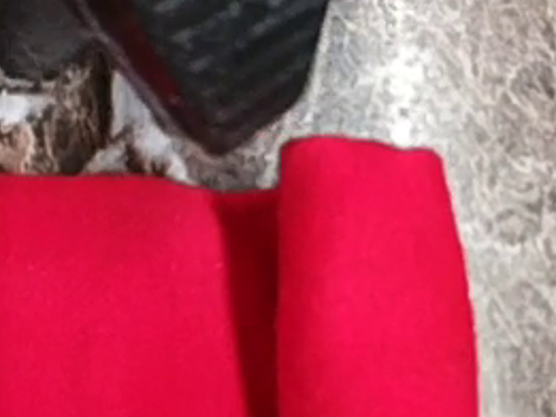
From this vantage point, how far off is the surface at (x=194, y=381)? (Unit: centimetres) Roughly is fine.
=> 9 cm
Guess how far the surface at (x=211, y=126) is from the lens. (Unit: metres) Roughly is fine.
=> 0.07 m
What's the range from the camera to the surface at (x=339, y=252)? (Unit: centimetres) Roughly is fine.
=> 8 cm
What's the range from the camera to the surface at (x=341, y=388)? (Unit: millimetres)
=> 80 mm
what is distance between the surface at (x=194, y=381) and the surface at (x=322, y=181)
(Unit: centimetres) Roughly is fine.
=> 3 cm
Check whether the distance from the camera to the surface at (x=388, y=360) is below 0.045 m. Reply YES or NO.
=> NO
